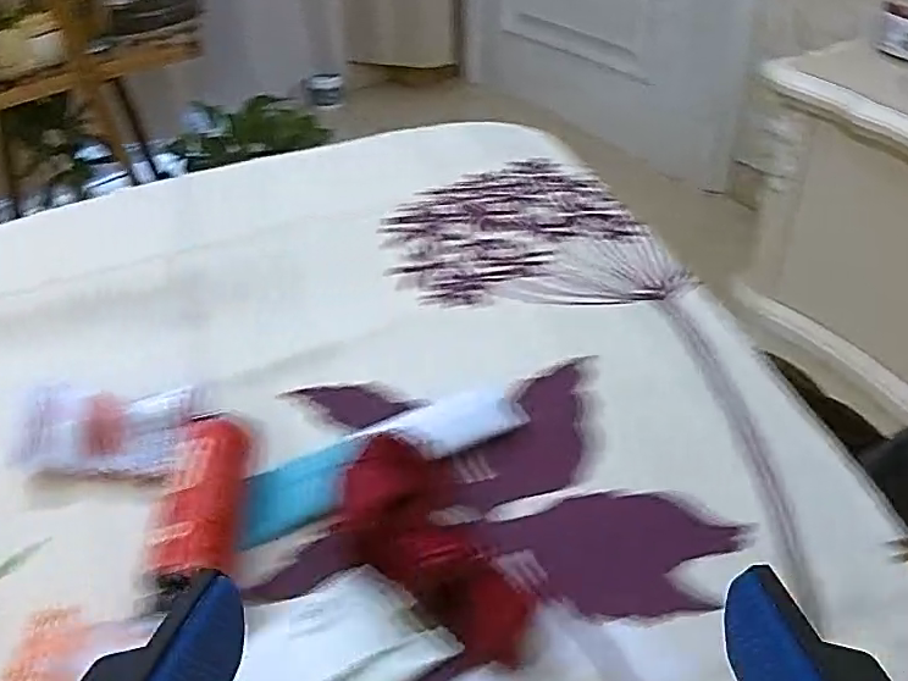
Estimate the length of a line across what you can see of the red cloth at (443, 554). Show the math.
Physical size: about 5.9 cm
Endpoints: (348, 468), (526, 629)
Size in pixels = sqrt((526 - 348)^2 + (629 - 468)^2) = 240 px
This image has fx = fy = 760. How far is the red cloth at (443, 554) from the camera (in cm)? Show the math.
Depth = focal length * physical size / size in pixels = 760 * 5.9 / 240 = 18.7 cm
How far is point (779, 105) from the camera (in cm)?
85.0
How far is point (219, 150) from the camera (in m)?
1.201
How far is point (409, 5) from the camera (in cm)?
189.2
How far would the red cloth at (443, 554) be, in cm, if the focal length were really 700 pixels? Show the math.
Depth = focal length * physical size / size in pixels = 700 * 5.9 / 240 = 17.2 cm
